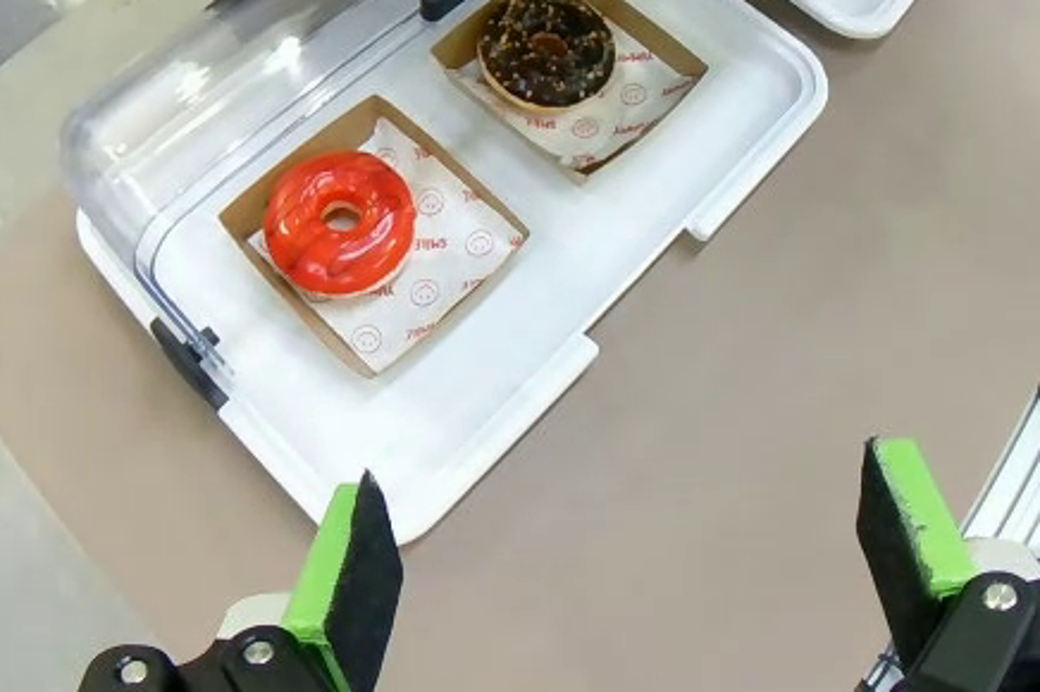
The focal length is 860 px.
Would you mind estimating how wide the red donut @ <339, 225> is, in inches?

3.5 inches

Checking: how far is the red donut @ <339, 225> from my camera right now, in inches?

19.8 inches

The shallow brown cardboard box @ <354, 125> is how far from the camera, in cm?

54.0 centimeters

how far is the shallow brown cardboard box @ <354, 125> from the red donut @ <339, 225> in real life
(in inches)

2.9 inches

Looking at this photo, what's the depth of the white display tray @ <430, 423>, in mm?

480 millimeters

